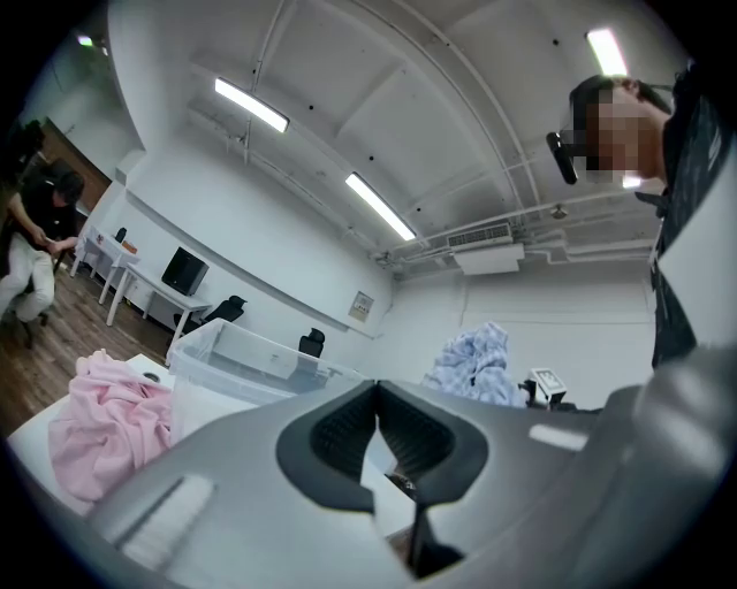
depth from camera for pixel (342, 163)
Use feet. Round it. Reply in plain English.
Maybe 6 ft.
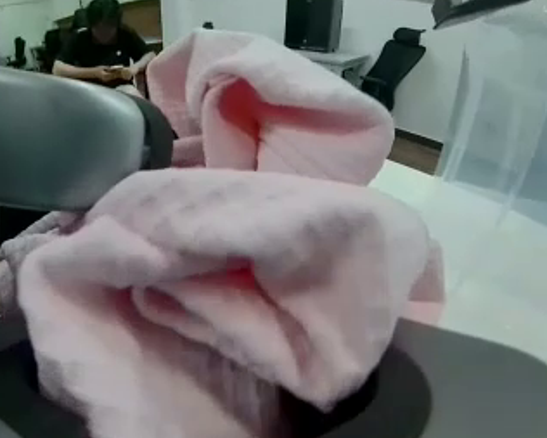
depth from camera for pixel (430, 30)
Use feet. Round it. Reply in plain English.
Maybe 6 ft.
